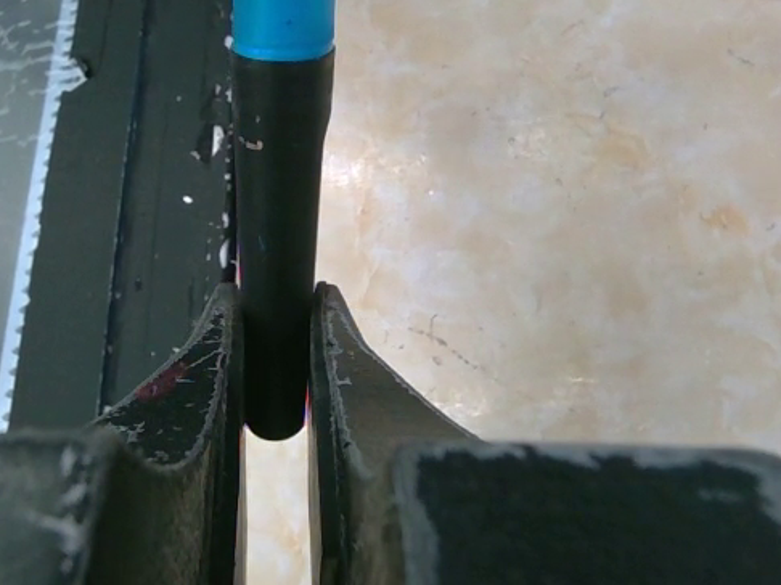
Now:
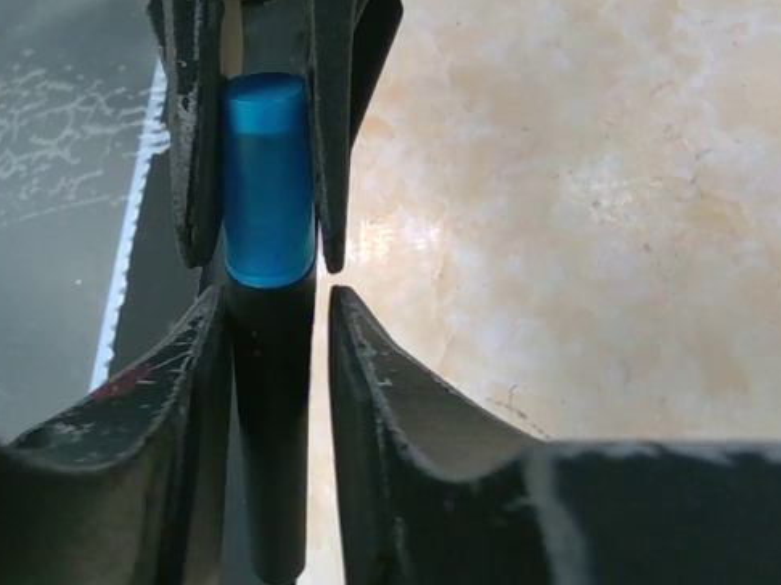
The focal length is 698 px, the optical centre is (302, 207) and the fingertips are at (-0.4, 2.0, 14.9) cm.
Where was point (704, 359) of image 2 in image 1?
[608, 283]
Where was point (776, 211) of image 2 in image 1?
[675, 145]
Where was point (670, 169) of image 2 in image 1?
[580, 106]
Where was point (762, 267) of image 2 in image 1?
[661, 198]
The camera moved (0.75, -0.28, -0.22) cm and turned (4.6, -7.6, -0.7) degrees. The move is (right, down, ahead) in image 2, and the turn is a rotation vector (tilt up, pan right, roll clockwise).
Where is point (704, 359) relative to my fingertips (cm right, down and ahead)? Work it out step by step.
In image 1: (608, 283)
Lens distortion: small, but the parallax is too slight for a reliable depth
Estimated depth ≈ 25.3 cm
Right of the camera ≈ 14.8 cm
Down from the camera ≈ 5.6 cm
From the fingertips = (right, down, depth) - fingertips = (14.8, 5.6, 25.3) - (-0.4, 2.0, 14.9) = (15.2, 3.6, 10.4) cm
Would the fingertips close on that exact spot? no
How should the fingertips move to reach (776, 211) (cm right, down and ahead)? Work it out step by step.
In image 1: (675, 145)
Lens distortion: small, but the parallax is too slight for a reliable depth
Estimated depth ≈ 26.4 cm
Right of the camera ≈ 18.2 cm
Down from the camera ≈ 0.2 cm
From the fingertips = (right, down, depth) - fingertips = (18.2, 0.2, 26.4) - (-0.4, 2.0, 14.9) = (18.6, -1.8, 11.5) cm
Would the fingertips close on that exact spot? no
